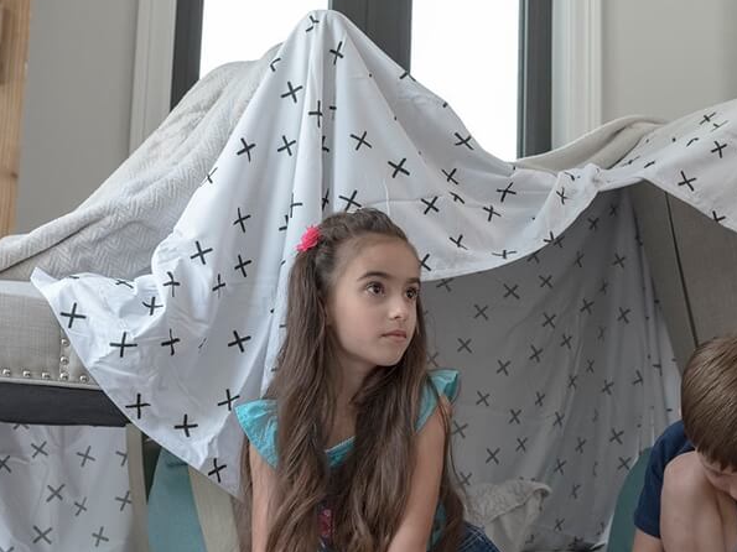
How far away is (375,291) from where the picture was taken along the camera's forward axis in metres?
2.11

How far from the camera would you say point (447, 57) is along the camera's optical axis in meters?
4.34

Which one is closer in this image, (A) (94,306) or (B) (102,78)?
(A) (94,306)

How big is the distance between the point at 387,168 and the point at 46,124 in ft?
5.37

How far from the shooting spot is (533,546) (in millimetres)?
2862

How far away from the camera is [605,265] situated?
304 cm

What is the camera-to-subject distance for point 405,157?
2340mm

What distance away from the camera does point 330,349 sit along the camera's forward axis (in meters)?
2.15

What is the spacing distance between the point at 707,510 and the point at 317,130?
771 mm

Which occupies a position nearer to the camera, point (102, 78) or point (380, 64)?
point (380, 64)

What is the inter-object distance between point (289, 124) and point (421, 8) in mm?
2091

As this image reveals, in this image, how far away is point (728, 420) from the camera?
6.70ft

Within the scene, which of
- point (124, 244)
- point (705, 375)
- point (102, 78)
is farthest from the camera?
point (102, 78)

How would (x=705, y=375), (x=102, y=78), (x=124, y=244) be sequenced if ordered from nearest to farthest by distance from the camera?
(x=705, y=375) → (x=124, y=244) → (x=102, y=78)

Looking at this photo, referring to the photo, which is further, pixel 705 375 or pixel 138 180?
pixel 138 180

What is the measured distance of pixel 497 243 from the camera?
242cm

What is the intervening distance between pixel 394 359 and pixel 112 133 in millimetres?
1870

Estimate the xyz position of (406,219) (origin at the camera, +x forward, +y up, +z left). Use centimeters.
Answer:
(231, 8, -6)

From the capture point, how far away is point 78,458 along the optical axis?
2767mm

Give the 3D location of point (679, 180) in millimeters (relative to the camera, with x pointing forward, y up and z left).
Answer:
(2521, 155, -503)

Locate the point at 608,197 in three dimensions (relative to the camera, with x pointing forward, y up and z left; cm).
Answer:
(305, 15, -47)

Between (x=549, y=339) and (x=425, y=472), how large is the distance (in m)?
0.96

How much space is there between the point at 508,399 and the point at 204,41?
1.56 m
